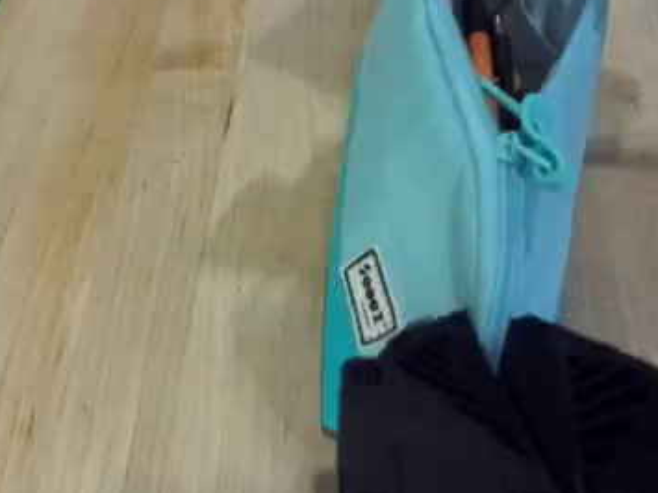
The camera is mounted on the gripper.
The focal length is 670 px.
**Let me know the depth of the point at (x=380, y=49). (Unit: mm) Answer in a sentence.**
The estimated depth of the point at (x=380, y=49) from the camera is 258 millimetres.

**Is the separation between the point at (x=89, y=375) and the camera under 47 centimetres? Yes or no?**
yes

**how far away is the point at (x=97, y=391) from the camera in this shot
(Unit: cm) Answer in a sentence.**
The point at (x=97, y=391) is at a depth of 27 centimetres.

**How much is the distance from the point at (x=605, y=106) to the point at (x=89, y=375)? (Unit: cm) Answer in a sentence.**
From the point at (x=605, y=106) to the point at (x=89, y=375) it is 28 centimetres.

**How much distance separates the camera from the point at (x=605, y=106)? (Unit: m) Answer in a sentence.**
The point at (x=605, y=106) is at a depth of 0.35 metres.

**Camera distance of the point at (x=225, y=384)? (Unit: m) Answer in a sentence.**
From the lens, the point at (x=225, y=384) is about 0.27 metres away.

